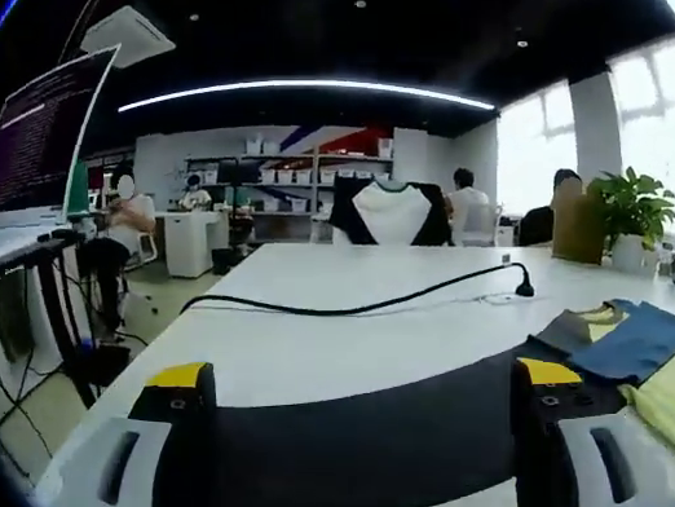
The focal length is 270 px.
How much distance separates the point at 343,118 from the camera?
4890 millimetres

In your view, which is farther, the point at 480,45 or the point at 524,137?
the point at 524,137

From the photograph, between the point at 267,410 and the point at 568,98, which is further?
the point at 568,98

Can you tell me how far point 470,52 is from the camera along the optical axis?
2202 mm

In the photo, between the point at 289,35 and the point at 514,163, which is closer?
the point at 289,35

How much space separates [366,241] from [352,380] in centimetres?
80.9

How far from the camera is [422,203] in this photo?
3.439 ft

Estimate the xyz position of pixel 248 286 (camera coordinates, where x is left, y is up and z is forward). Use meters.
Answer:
(0.152, -0.056, 0.445)

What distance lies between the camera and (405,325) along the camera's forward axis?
1.014 ft

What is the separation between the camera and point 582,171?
1905 millimetres

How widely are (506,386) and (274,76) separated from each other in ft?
13.684

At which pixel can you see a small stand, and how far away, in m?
(525,286), 0.388 m

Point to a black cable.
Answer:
(354, 311)

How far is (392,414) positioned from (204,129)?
19.966ft

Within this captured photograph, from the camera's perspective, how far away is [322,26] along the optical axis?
2.114m

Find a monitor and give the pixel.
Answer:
[40,132]

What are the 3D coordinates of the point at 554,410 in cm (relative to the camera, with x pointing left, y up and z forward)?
(-6.2, -4.8, 5.1)

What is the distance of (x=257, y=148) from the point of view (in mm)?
4781

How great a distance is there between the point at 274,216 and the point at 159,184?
2784 millimetres

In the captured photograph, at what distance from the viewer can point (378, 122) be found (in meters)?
4.885

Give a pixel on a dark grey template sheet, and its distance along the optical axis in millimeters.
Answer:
[370, 436], 140 millimeters
